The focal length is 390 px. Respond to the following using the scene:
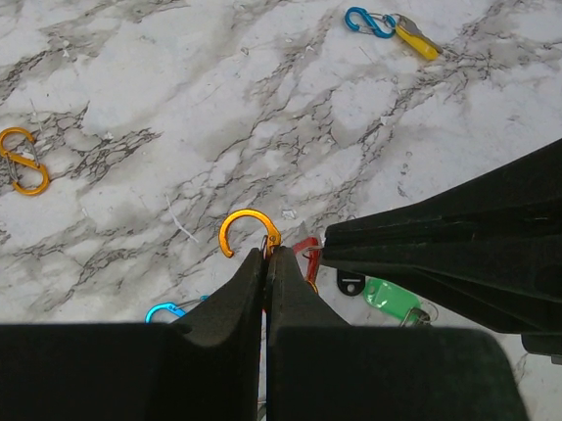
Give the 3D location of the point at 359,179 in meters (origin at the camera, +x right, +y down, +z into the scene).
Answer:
(0.065, -0.026, 0.317)

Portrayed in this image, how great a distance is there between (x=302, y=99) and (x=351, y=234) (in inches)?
8.27

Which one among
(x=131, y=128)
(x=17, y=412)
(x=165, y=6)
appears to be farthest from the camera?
(x=165, y=6)

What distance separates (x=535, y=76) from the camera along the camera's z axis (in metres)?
0.379

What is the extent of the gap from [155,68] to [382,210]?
216 mm

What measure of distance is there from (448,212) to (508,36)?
37.1 cm

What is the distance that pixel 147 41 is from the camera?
0.310m

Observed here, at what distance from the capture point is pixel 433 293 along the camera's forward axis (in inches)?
5.71

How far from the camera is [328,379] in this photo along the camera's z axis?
31mm

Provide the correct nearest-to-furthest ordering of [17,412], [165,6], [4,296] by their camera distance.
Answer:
[17,412], [4,296], [165,6]

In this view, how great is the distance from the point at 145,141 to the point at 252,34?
0.132m

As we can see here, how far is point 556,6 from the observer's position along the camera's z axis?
408mm

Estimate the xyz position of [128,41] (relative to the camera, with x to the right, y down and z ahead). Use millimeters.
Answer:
(-122, -136, 307)

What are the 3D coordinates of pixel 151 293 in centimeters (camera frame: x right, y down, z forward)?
(-9.0, 5.7, 26.8)

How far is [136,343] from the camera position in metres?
0.033

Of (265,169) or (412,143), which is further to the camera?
(412,143)

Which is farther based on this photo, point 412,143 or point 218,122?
point 412,143

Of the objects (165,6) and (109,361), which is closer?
(109,361)

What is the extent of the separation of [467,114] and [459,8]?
0.391 ft

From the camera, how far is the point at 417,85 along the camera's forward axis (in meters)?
0.349

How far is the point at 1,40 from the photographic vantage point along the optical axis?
0.948 ft

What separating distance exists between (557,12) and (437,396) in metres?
0.528

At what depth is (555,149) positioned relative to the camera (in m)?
0.099
